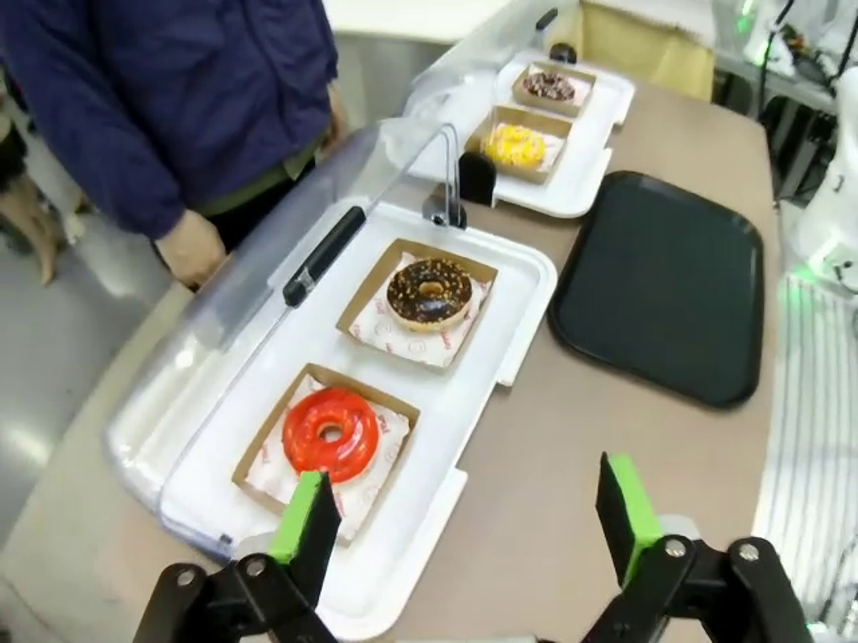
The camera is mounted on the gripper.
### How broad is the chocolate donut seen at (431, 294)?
3.6 inches

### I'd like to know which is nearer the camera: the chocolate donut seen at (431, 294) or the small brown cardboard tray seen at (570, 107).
the chocolate donut

